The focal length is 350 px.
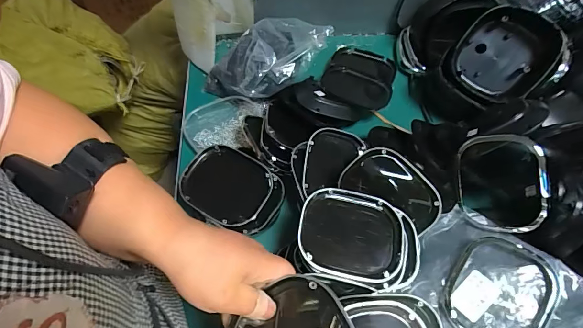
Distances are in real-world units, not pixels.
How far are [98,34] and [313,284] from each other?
3.585 ft

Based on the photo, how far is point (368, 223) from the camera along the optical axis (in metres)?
0.514

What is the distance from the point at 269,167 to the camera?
56.8 cm

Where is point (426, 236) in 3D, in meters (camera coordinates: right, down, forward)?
(0.214, 0.114, 0.586)

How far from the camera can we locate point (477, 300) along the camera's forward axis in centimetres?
51.3

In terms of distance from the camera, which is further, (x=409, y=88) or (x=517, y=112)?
(x=409, y=88)

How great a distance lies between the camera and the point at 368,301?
44.4 centimetres

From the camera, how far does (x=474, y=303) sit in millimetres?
513

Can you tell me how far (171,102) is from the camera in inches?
43.27

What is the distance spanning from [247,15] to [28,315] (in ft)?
2.277

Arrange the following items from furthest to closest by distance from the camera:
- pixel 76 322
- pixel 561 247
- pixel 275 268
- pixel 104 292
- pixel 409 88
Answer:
pixel 409 88 → pixel 561 247 → pixel 275 268 → pixel 104 292 → pixel 76 322

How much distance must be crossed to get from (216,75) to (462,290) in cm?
56.5

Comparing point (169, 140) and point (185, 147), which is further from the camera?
point (169, 140)

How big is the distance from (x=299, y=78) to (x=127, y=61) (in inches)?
23.74

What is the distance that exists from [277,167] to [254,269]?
298mm

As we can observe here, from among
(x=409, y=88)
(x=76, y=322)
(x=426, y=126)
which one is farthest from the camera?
(x=409, y=88)

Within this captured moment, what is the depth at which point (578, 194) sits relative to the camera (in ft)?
1.607

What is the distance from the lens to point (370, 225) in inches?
20.19

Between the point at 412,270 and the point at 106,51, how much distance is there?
1.004 metres

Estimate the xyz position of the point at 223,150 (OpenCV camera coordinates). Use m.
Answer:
(-0.117, -0.024, 0.587)

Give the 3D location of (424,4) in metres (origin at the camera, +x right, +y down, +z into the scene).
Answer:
(0.274, -0.333, 0.728)

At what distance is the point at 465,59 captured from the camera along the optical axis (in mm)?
662

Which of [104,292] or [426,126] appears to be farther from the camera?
[426,126]
